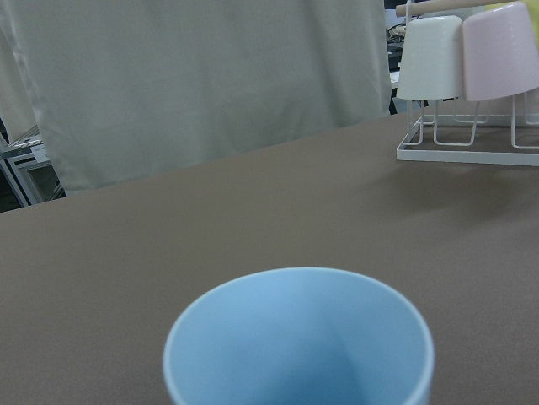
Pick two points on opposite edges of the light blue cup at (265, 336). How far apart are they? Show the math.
Physical size ≈ 9.3 cm
Endpoints: (168, 336), (430, 336)
Apparent size = 430 − 168 = 262 px
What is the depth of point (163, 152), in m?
1.212
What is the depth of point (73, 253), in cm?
46.2
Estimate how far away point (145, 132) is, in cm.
117.6
